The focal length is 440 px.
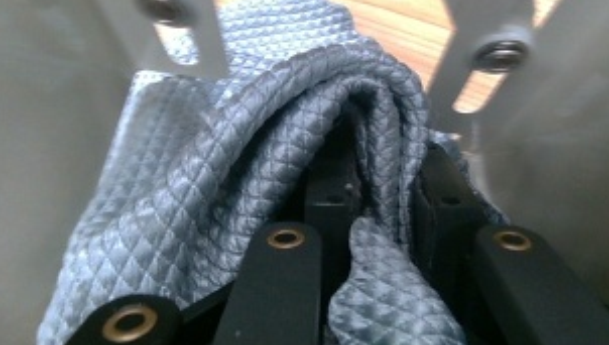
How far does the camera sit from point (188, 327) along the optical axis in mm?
67

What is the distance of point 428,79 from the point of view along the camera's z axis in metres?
0.130

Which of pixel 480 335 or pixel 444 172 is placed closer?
pixel 480 335

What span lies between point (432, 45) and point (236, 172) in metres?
0.080

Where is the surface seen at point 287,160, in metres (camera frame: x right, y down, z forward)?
(-0.003, -0.002, 0.089)

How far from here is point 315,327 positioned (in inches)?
2.20

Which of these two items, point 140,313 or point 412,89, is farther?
point 412,89

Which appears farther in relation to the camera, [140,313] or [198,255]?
[198,255]

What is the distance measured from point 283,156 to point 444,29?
0.270 feet

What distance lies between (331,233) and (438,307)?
0.88 inches

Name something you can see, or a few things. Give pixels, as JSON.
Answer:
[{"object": "blue-grey quilted cloth", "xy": [255, 136]}]

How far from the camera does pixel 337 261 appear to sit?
80 millimetres

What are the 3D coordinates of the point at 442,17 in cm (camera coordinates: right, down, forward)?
(4.6, -5.1, 14.0)

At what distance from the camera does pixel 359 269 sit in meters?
0.075

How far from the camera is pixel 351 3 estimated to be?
14.1cm

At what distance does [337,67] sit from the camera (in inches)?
3.49

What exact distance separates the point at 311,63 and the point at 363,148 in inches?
0.85

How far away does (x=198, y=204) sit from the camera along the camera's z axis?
0.087 m
